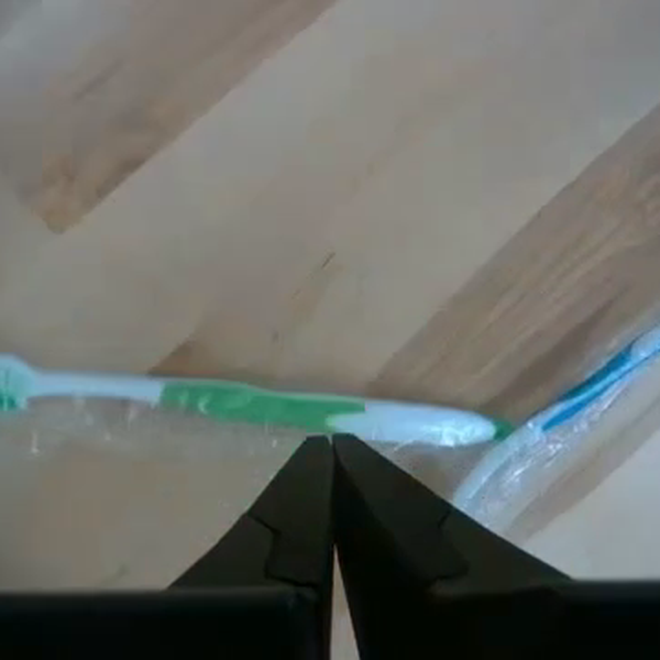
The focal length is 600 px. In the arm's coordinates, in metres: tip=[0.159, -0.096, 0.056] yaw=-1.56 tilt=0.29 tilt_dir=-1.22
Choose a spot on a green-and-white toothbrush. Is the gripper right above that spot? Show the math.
Green-and-white toothbrush: pixel (186, 396)
Where the gripper would land: (252, 342)
Error right in the image ~ -0.020 m
Error up in the image ~ -0.015 m
Image right, in the arm's axes = (cos(yaw), sin(yaw)) = (cos(-1.56), sin(-1.56)) = (0.011, -1.000)
Image up, in the arm's axes = (-sin(yaw), cos(yaw)) = (1.000, 0.011)
Move = error right * image right + error up * image up = -0.020 * (0.011, -1.000) + (-0.015) * (1.000, 0.011) = (-0.015, 0.020) m
Goal = tip + move = (0.159, -0.096) + (-0.015, 0.020) = (0.144, -0.076) m
Length of the move = sqrt((-0.015)**2 + 0.020**2) = 0.025 m
Lined up (within 0.02 m)? 0.025 >= 0.02, so no
